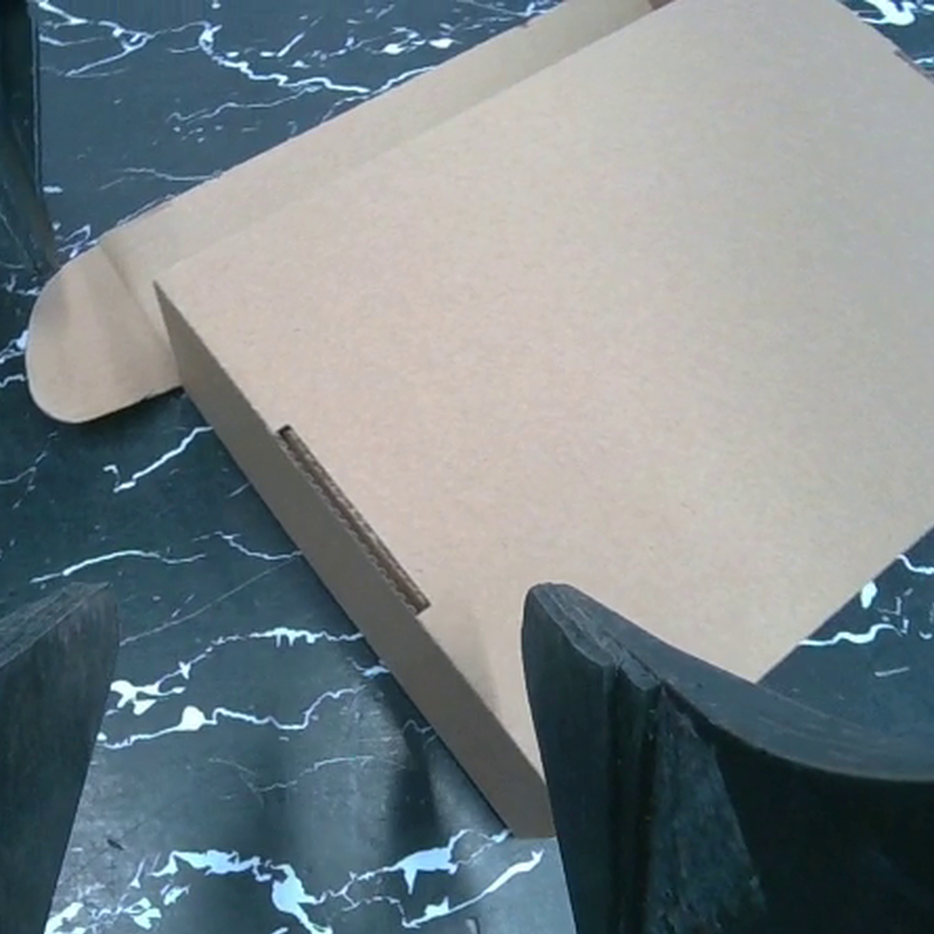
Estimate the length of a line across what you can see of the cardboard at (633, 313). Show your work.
Actual size ≈ 18.2 cm
Edges: (481, 102), (843, 603)
Size in the image = √((843 − 481)² + (603 − 102)²) = 618 px
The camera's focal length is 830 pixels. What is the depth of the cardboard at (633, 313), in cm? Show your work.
Distance from the camera = focal length × actual size ÷ size in the image = 830 × 18.2 ÷ 618 = 24.4 cm
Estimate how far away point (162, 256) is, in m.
0.287
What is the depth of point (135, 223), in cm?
28.5
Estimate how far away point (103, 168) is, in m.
0.324
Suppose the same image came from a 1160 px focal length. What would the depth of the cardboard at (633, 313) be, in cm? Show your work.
Distance from the camera = focal length × actual size ÷ size in the image = 1160 × 18.2 ÷ 618 = 34.2 cm
